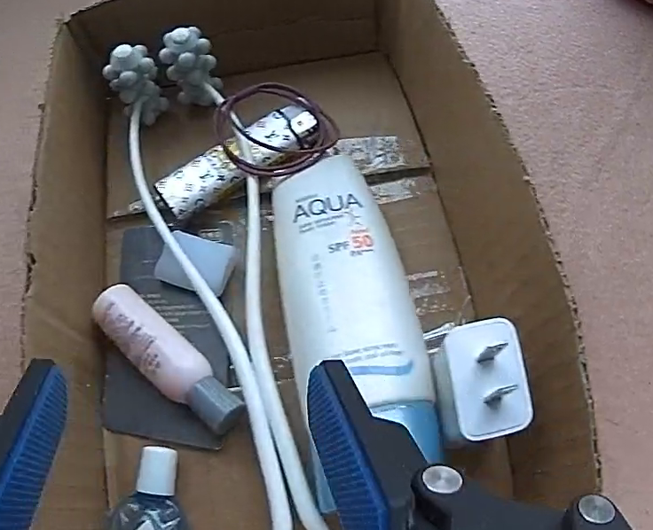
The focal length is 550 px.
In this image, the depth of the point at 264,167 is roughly 239 mm.
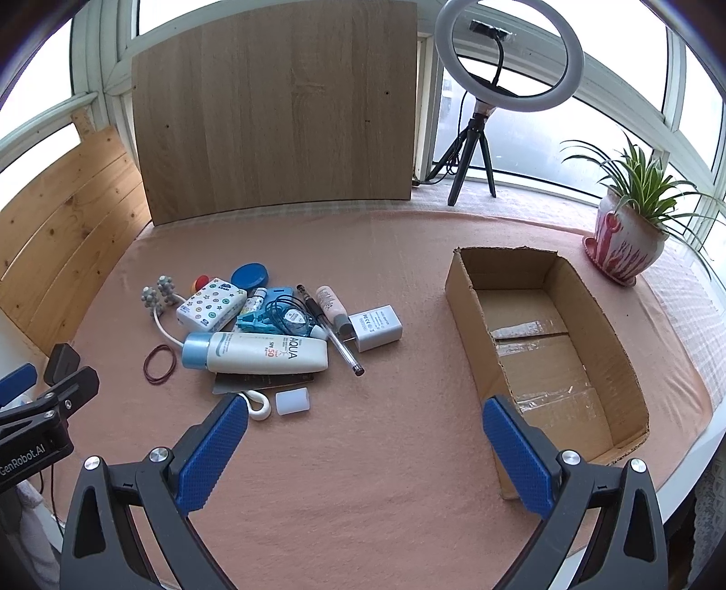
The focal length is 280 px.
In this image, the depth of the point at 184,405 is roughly 232 mm.
